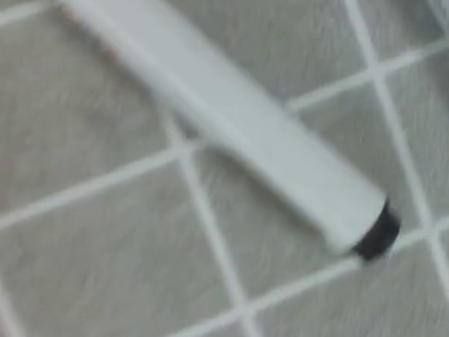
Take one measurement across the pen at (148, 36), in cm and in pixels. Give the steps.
Real size ≈ 1.5 cm
Opposite edges: (124, 64), (173, 8)
Size in pixels = √((173 - 124)² + (64 - 8)²) = 74 px
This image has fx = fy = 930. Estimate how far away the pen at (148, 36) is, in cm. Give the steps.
Depth = focal length × real size / size in pixels = 930 × 1.5 / 74 = 18.9 cm
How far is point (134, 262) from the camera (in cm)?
20.6
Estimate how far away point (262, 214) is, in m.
0.211
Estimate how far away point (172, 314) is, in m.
0.209
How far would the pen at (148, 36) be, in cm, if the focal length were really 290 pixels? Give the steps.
Depth = focal length × real size / size in pixels = 290 × 1.5 / 74 = 5.9 cm
